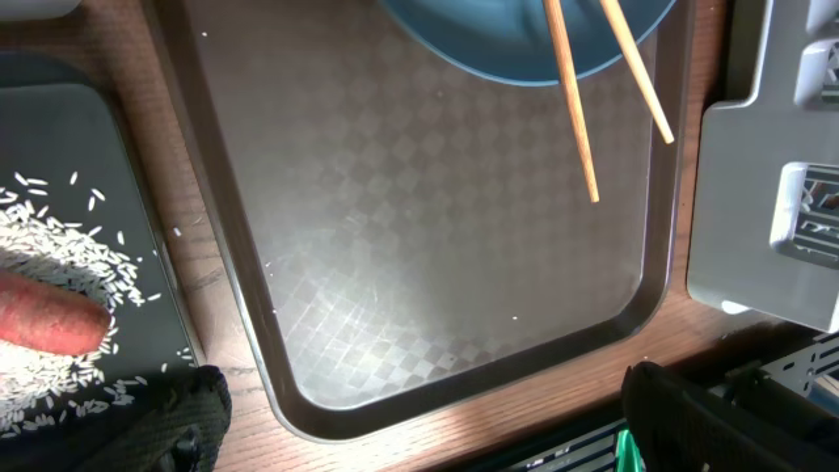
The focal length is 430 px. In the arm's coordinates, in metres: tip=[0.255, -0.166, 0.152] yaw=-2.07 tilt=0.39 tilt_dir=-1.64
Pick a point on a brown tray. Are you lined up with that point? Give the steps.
Brown tray: pixel (435, 270)
Going straight down, the gripper lands at: (322, 218)
Error right in the picture ≈ 0.069 m
Error up in the picture ≈ -0.040 m
Picture right, in the arm's axes = (cos(yaw), sin(yaw)) = (cos(-2.07), sin(-2.07)) = (-0.479, -0.878)
Picture up, in the arm's axes = (-sin(yaw), cos(yaw)) = (0.878, -0.479)
Move = error right × picture right + error up × picture up = 0.069 × (-0.479, -0.878) + (-0.040) × (0.878, -0.479) = (-0.068, -0.041) m
New position = tip + move = (0.255, -0.166) + (-0.068, -0.041) = (0.187, -0.207) m
Distance to move = √((-0.068)² + (-0.041)²) = 0.079 m
Lined up (within 0.02 m)? 0.079 ≥ 0.02, so no
